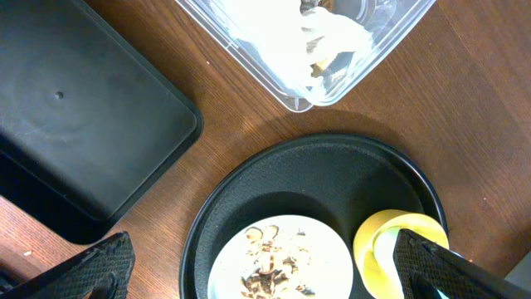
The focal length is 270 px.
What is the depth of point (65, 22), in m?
0.272
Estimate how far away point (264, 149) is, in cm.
32.6
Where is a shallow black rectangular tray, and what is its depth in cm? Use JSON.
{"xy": [100, 123], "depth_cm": 29.1}
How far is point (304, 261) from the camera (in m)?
0.341
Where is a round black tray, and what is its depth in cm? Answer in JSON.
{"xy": [333, 178], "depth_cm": 34.8}
